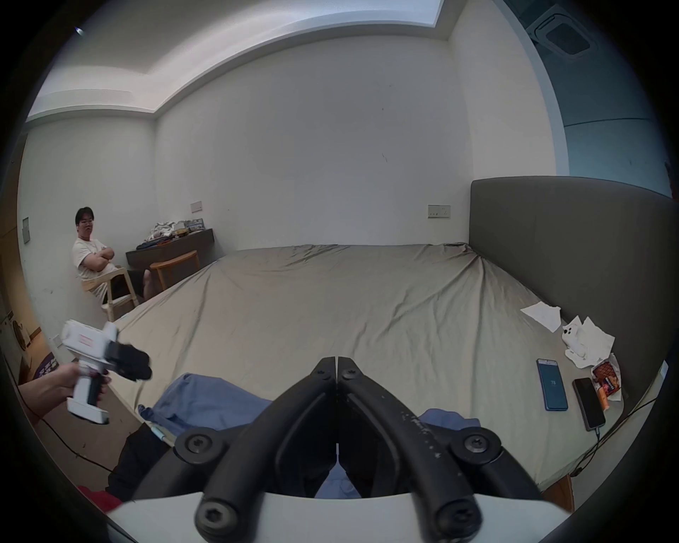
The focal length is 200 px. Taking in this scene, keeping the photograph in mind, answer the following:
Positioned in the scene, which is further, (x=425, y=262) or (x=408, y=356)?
(x=425, y=262)

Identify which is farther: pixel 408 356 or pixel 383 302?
pixel 383 302

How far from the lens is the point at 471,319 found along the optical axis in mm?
544

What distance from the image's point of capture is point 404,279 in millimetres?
866

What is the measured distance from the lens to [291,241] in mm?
1596

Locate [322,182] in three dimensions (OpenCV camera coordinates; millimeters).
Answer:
(-129, -665, 1387)

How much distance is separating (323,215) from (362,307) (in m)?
0.99

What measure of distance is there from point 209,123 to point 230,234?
3.768ft

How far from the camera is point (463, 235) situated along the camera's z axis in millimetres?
1345

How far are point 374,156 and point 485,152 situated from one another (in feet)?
2.57

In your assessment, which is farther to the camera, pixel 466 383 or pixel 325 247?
pixel 325 247

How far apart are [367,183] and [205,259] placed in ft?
5.41

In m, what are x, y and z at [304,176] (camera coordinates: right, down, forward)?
(-0.265, -0.722, 1.387)

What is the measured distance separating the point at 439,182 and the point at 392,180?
1.131ft

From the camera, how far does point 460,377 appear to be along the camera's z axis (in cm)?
35.6

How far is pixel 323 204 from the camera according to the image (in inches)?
57.00

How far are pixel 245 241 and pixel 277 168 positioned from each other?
2.316ft

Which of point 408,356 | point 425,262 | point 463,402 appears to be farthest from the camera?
point 425,262

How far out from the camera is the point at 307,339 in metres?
0.54

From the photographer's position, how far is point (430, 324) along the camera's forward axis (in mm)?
555

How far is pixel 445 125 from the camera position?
1.07 meters

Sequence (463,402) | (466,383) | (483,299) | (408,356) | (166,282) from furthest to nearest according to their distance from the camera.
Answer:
1. (166,282)
2. (483,299)
3. (408,356)
4. (466,383)
5. (463,402)

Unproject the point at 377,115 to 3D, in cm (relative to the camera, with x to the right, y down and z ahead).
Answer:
(27.0, -112.1, 114.0)
